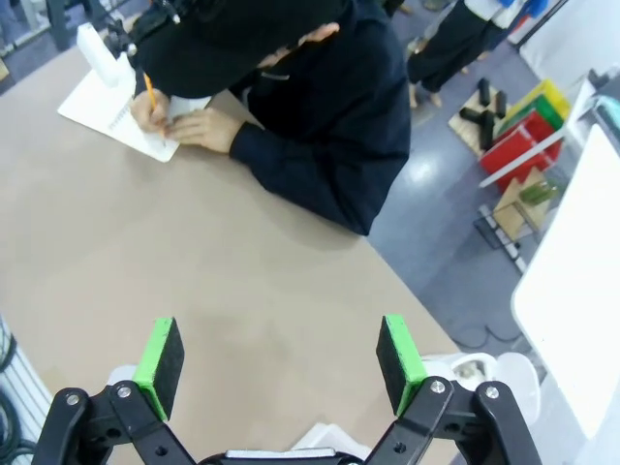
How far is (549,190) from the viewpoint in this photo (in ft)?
4.769

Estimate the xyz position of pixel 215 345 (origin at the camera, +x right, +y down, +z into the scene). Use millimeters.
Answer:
(-146, 161, 517)

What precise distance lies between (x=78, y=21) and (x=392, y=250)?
224.2 centimetres

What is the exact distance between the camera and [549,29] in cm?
242.3

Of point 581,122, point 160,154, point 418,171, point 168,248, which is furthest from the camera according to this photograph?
point 418,171

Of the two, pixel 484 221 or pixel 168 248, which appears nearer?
pixel 168 248

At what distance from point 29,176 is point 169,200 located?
29.2 centimetres

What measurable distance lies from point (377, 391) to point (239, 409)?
23.3 centimetres

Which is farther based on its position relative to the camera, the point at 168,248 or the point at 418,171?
the point at 418,171

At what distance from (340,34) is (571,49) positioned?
11.395 feet

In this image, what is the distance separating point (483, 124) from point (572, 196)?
135.9 centimetres

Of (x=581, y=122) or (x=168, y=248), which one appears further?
(x=581, y=122)

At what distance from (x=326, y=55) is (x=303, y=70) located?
2.12 inches

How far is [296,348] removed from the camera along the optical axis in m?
0.549

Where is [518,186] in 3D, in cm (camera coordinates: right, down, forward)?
(121.8, -31.8, 180.1)

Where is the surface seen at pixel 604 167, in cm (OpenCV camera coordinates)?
(119.1, -29.9, 104.5)

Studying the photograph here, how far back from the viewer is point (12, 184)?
483mm

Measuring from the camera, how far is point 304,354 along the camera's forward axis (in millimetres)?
550

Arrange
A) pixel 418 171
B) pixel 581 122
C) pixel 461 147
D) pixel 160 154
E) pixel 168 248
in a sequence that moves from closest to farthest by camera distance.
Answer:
pixel 168 248
pixel 160 154
pixel 581 122
pixel 418 171
pixel 461 147

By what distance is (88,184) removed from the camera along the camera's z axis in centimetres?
52.7

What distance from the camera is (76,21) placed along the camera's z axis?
148.7 centimetres

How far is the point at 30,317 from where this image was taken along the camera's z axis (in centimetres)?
44.0

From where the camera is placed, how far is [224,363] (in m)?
0.513
